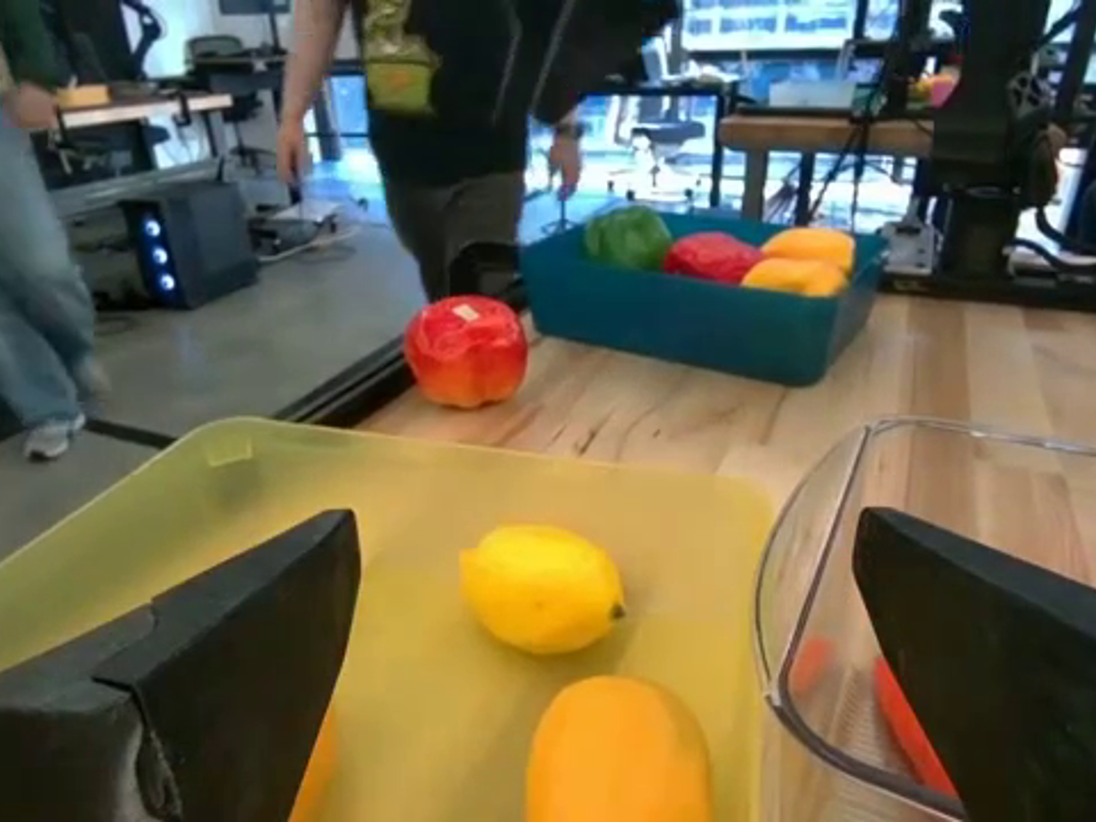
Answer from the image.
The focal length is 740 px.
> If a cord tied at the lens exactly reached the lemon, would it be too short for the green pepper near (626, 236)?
yes
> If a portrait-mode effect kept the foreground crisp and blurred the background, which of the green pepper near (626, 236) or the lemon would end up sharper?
the lemon
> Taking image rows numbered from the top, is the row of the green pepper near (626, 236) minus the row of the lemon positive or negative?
negative
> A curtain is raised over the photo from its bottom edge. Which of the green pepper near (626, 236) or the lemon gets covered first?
the lemon
